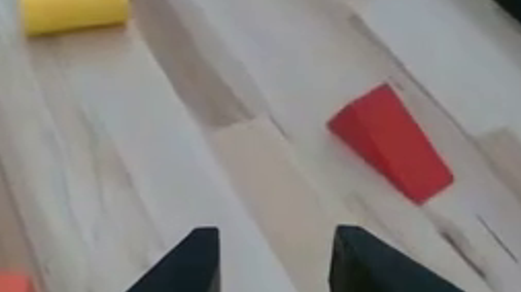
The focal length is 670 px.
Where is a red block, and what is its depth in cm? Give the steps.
Position in the image: (373, 122)
Edges: (354, 100), (428, 198)
Apparent span = sqrt((428 - 354)^2 + (198 - 100)^2) = 123 px
True span: about 6.0 cm
Depth = focal length * true span / apparent span = 670 * 6.0 / 123 = 32.7 cm
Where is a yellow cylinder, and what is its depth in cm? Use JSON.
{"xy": [75, 3], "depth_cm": 37.5}
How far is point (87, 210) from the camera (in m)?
0.308
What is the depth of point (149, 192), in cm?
31.8
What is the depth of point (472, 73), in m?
0.388
